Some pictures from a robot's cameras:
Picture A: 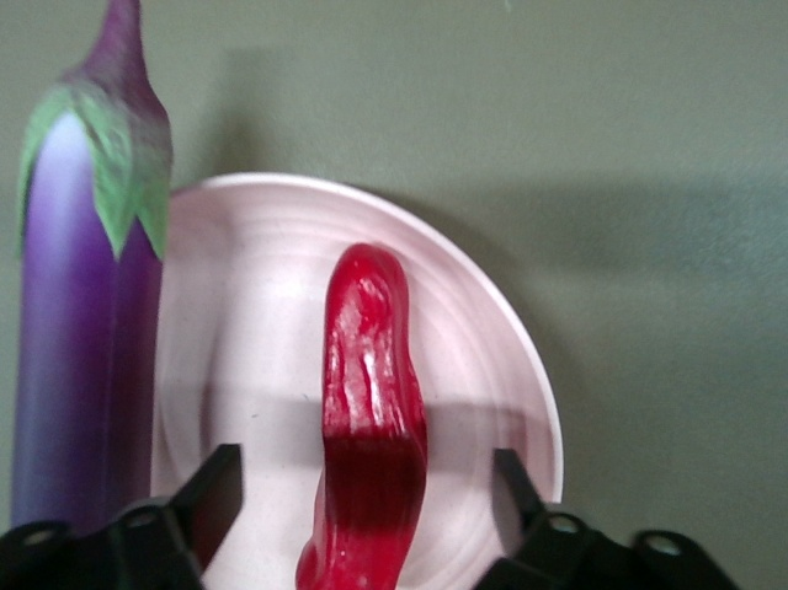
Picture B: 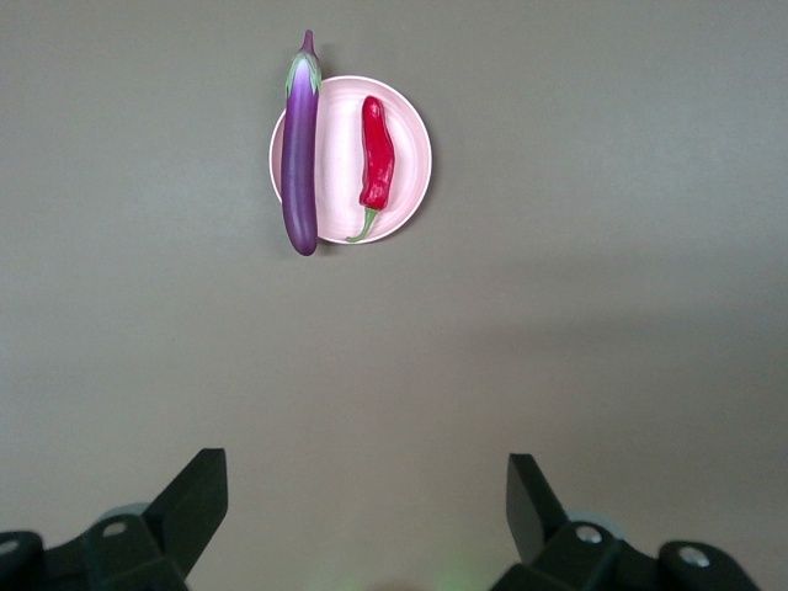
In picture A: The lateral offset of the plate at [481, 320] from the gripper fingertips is 3.8cm to the right.
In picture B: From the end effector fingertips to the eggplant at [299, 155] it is 44.9cm.
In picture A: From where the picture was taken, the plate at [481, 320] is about 16.0cm away.
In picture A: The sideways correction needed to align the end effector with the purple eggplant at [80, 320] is 7.6cm to the left.
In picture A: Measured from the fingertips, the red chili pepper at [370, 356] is 4.9cm away.
